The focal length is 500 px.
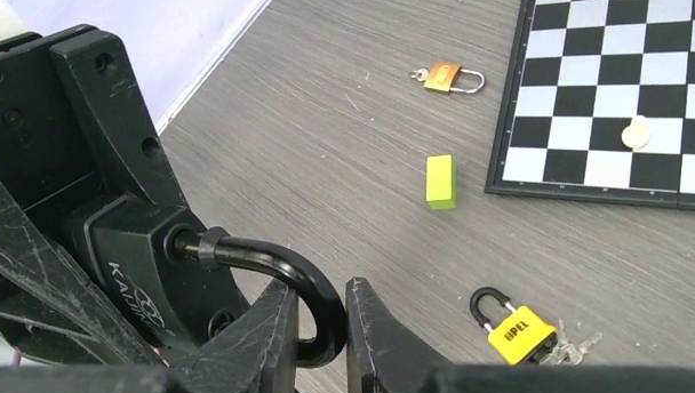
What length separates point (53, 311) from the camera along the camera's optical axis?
166 mm

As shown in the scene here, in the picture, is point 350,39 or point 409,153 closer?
point 409,153

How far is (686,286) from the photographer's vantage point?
40.4 centimetres

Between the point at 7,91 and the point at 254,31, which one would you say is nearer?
the point at 7,91

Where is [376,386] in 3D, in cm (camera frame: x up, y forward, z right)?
(-2.6, 6.5, 0.4)

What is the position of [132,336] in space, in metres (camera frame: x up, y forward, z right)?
(-0.046, 0.158, -0.071)

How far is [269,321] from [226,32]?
29.88 inches

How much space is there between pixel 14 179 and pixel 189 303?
0.076 metres

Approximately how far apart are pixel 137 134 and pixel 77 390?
6.49 inches

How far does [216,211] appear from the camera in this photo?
0.627m

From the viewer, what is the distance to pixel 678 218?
42.7 cm

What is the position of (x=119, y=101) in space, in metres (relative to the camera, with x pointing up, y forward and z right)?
(0.034, 0.176, -0.082)

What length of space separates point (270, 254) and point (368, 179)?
436mm

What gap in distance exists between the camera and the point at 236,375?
7.3 centimetres

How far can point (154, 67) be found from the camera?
75.9 cm

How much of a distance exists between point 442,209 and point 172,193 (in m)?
0.365

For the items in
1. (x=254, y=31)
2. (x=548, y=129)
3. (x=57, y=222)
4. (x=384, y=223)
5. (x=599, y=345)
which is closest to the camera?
(x=57, y=222)

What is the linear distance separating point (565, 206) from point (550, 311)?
0.101 metres

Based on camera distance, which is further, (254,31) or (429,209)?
(254,31)

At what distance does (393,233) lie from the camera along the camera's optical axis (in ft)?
1.714

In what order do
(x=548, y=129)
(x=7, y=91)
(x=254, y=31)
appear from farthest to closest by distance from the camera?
(x=254, y=31)
(x=548, y=129)
(x=7, y=91)

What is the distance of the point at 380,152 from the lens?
0.572 metres

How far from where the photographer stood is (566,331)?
1.381ft
